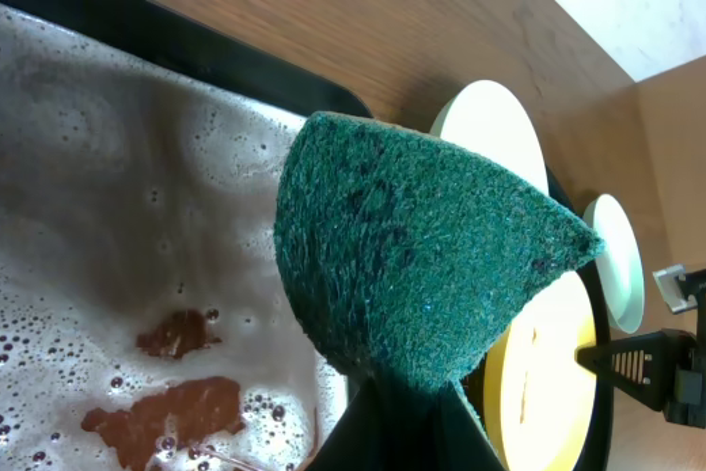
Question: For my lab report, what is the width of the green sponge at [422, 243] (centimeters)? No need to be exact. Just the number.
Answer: 6

